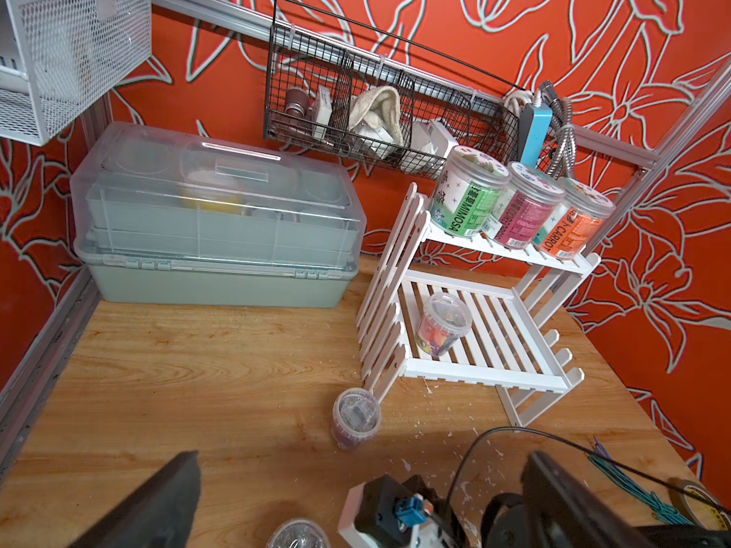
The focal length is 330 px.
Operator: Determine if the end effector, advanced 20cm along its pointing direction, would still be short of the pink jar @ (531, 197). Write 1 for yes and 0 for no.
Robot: 1
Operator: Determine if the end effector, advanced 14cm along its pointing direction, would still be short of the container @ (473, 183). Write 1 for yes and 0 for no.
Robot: 1
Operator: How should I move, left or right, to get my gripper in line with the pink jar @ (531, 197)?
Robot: right
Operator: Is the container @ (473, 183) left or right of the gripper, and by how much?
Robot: right by 141mm
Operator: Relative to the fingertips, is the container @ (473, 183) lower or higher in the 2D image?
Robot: higher
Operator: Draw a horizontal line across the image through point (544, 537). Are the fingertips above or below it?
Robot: above
